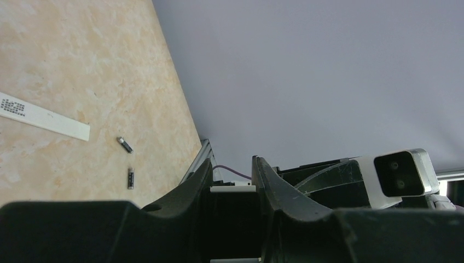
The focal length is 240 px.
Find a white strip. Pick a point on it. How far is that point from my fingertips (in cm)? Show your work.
Where the fingertips would meet: at (235, 162), depth ~ 14.9 cm
White strip: at (18, 109), depth ~ 30.1 cm
Forward = object depth - fingertip depth = 30.1 - 14.9 = 15.2 cm
Right of the fingertips ~ -28.0 cm
Down from the fingertips ~ -4.7 cm
Straight-line distance = sqrt(forward**2 + right**2 + down**2) = sqrt(15.2**2 + (-28.0)**2 + (-4.7)**2) = 32.2 cm
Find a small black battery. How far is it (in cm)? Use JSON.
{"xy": [131, 169], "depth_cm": 48.6}
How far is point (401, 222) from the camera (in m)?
0.033
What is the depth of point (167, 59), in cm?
73.6
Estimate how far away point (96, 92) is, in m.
0.435
